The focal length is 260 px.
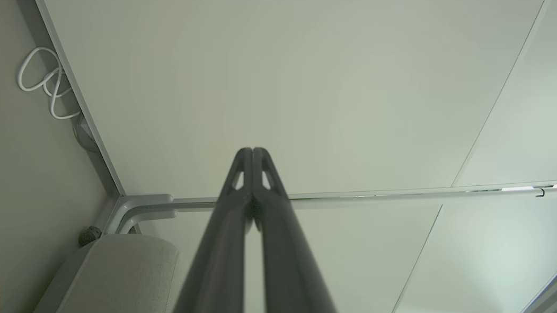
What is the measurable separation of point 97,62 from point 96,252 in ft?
1.568

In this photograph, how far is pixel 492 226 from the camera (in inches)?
42.24

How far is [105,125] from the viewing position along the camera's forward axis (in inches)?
27.93

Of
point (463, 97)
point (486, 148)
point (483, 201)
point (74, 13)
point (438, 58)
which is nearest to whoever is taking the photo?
point (74, 13)

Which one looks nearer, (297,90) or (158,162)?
(297,90)

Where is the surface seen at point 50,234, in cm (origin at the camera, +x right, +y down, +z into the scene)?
(-59.2, 20.7, 63.0)

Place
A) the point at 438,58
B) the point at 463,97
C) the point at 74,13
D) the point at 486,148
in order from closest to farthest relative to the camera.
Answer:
the point at 74,13 → the point at 438,58 → the point at 463,97 → the point at 486,148

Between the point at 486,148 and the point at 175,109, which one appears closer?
the point at 175,109

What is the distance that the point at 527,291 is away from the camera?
1463 millimetres

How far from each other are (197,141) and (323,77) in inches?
16.07

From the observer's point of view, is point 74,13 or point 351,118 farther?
point 351,118

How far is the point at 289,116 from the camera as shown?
74.5cm

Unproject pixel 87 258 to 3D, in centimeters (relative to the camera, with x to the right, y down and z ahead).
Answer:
(-46.6, 25.1, 60.7)

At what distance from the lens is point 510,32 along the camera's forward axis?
638 millimetres

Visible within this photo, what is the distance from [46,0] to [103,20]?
127 mm

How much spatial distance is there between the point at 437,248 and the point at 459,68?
0.785 metres

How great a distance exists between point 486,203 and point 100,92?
1318mm

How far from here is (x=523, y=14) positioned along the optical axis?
611 mm

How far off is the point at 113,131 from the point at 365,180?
825 millimetres

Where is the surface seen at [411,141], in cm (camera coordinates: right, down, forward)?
(41.4, -4.8, 83.4)

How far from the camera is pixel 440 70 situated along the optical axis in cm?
69.1

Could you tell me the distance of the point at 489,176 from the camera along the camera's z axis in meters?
0.955

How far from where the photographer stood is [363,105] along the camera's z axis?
74.1 cm
